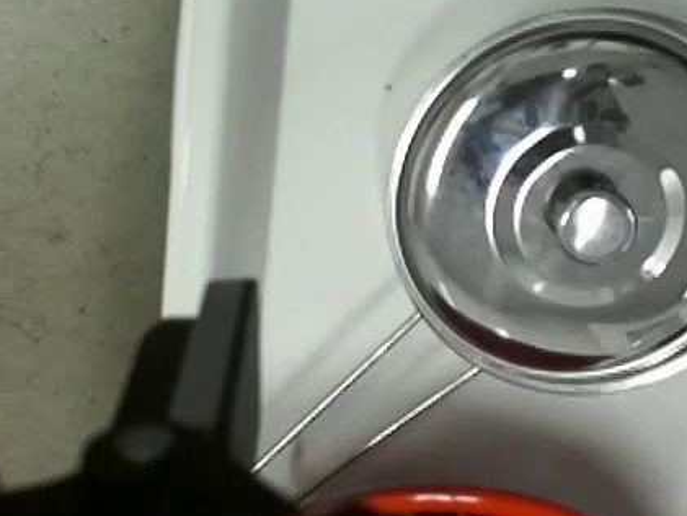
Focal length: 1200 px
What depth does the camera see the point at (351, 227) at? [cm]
About 31.7 cm.

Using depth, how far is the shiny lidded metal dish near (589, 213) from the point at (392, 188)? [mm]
About 48 mm.

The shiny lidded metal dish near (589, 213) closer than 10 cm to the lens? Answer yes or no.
No.

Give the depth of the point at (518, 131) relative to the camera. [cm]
About 28.2 cm.

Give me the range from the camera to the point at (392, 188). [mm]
About 291 mm.

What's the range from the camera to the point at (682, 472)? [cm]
About 33.9 cm.

